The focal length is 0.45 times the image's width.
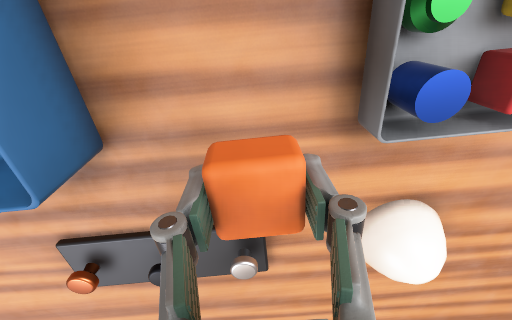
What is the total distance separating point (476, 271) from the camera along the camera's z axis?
0.371 meters

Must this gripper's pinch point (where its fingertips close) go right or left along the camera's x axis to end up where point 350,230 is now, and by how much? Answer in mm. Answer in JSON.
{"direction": "right", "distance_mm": 35}

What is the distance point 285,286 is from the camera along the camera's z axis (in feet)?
1.218

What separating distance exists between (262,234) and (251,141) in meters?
0.050

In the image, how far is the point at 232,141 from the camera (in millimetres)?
128

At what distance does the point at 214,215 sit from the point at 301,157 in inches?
2.07

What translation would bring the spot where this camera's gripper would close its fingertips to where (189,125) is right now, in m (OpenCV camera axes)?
(-0.065, -0.050, 0.097)

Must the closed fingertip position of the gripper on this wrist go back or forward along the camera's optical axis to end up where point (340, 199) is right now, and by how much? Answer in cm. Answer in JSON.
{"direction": "back", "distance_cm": 3.5}

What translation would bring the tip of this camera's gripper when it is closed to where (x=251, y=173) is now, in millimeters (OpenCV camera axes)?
(-2, -10, -27)

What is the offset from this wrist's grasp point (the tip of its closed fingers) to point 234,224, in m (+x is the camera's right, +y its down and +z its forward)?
(-0.012, 0.017, -0.012)

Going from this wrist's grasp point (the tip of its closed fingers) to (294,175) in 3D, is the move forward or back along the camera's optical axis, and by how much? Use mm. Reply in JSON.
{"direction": "back", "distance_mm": 26}

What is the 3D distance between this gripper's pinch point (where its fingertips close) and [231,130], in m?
0.114

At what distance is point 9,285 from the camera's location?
0.344 m

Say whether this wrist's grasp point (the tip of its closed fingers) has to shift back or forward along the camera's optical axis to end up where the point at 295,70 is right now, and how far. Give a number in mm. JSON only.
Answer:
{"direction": "forward", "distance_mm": 76}

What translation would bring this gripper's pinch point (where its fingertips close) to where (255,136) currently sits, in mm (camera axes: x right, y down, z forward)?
(-1, -40, 106)

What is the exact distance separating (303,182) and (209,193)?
45 millimetres

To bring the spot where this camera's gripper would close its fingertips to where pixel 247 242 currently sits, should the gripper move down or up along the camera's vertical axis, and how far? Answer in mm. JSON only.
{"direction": "down", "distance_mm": 88}

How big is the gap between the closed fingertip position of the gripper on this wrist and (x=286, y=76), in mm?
123

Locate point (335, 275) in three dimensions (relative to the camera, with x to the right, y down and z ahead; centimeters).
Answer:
(2.6, 3.8, 7.8)

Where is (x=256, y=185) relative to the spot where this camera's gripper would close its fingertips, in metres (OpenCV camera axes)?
(0.000, -0.004, -0.024)
